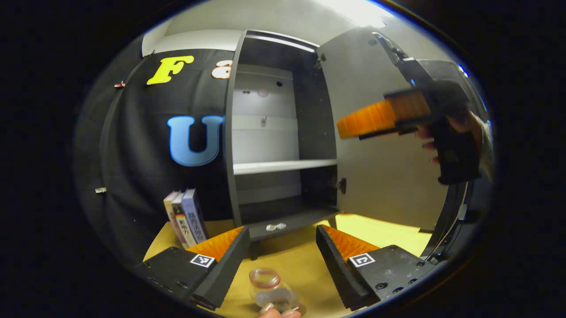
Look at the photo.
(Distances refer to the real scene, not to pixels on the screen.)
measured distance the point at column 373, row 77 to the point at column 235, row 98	58.8 centimetres
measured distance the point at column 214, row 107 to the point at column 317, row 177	70.2 centimetres
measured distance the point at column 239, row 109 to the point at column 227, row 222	65.5 centimetres
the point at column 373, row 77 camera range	28.2 centimetres
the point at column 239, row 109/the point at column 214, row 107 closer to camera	the point at column 239, row 109
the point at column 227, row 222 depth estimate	65.1 centimetres
